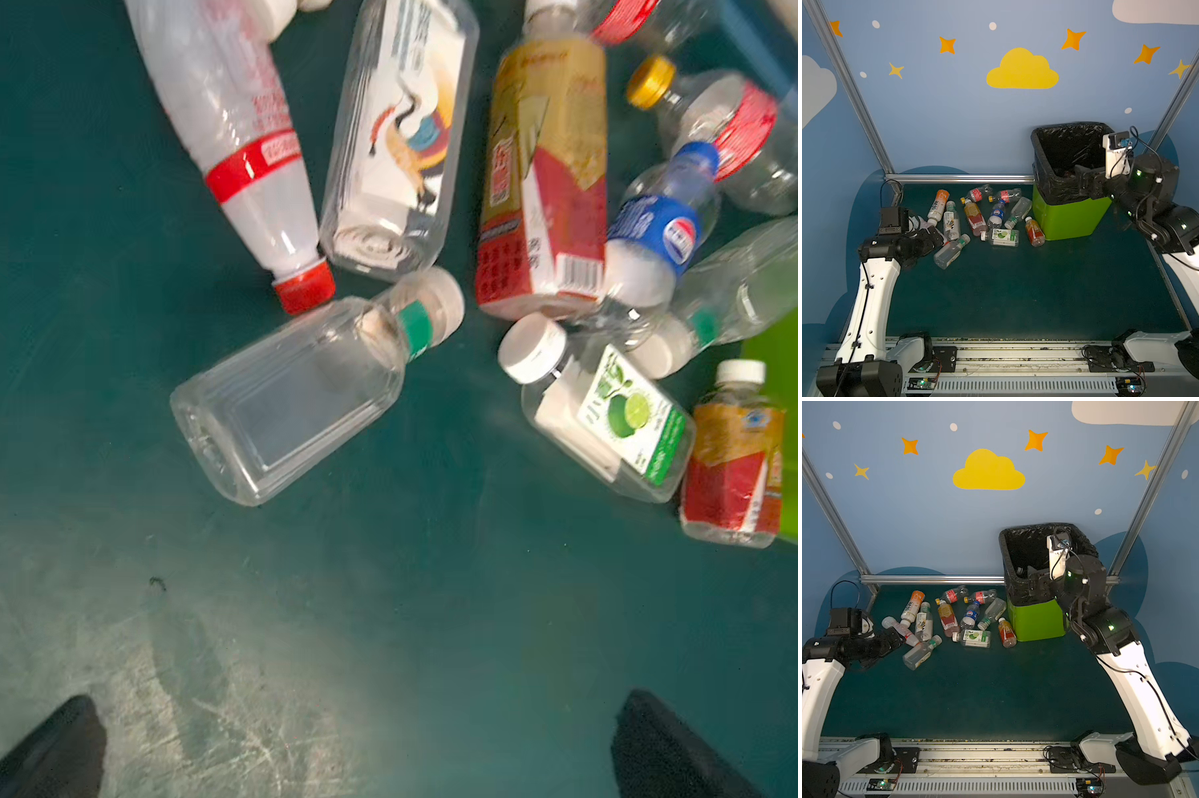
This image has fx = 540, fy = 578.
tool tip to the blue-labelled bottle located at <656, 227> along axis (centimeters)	28.3
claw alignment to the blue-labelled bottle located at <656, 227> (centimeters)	19.3 right; 2.1 up
